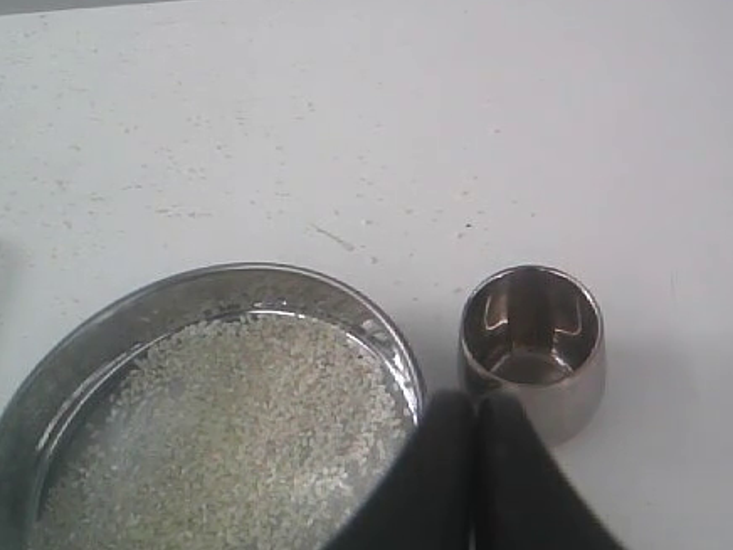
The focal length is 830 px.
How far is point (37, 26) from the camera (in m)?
0.694
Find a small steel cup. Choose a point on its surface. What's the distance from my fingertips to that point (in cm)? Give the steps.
Where the fingertips would meet: at (471, 453), depth: about 12.0 cm
Small steel cup: at (532, 333), depth: about 43.7 cm
Forward = object depth - fingertip depth = 43.7 - 12.0 = 31.7 cm
Right of the fingertips: about 3.1 cm
Down from the fingertips: about 2.1 cm
Total distance = sqrt(forward^2 + right^2 + down^2) = sqrt(31.7^2 + 3.1^2 + 2.1^2) = 31.9 cm
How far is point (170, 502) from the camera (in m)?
0.420
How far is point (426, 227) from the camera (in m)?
0.525
